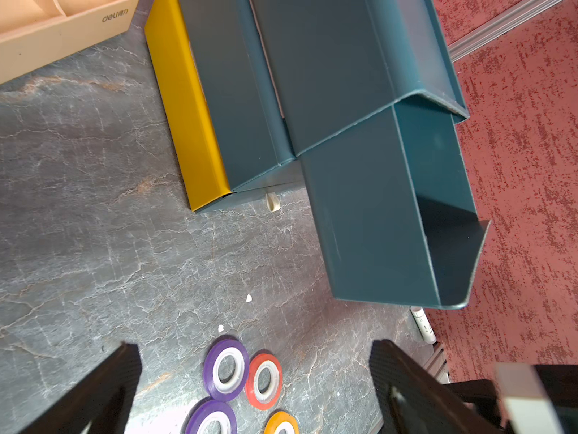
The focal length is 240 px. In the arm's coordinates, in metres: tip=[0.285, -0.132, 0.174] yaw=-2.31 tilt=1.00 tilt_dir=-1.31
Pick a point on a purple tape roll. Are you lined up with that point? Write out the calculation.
Purple tape roll: pixel (226, 391)
Spot straight below the gripper: (135, 325)
Error right in the image ~ 0.096 m
Error up in the image ~ -0.064 m
Image right, in the arm's axes = (cos(yaw), sin(yaw)) = (cos(-2.31), sin(-2.31)) = (-0.674, -0.739)
Image up, in the arm's axes = (-sin(yaw), cos(yaw)) = (0.739, -0.674)
Move = error right * image right + error up * image up = 0.096 * (-0.674, -0.739) + (-0.064) * (0.739, -0.674) = (-0.112, -0.028) m
New position = tip + move = (0.285, -0.132) + (-0.112, -0.028) = (0.173, -0.160) m
Length of the move = sqrt((-0.112)**2 + (-0.028)**2) = 0.115 m
Lined up (within 0.02 m)? 0.115 >= 0.02, so no
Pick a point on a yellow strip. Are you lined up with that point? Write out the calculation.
Yellow strip: pixel (194, 139)
Spot straight below the gripper: (135, 325)
Error right in the image ~ 0.016 m
Error up in the image ~ 0.156 m
Image right, in the arm's axes = (cos(yaw), sin(yaw)) = (cos(-2.31), sin(-2.31)) = (-0.674, -0.739)
Image up, in the arm's axes = (-sin(yaw), cos(yaw)) = (0.739, -0.674)
Move = error right * image right + error up * image up = 0.016 * (-0.674, -0.739) + 0.156 * (0.739, -0.674) = (0.104, -0.117) m
New position = tip + move = (0.285, -0.132) + (0.104, -0.117) = (0.389, -0.249) m
Length of the move = sqrt(0.104**2 + (-0.117)**2) = 0.157 m
Lined up (within 0.02 m)? 0.157 >= 0.02, so no
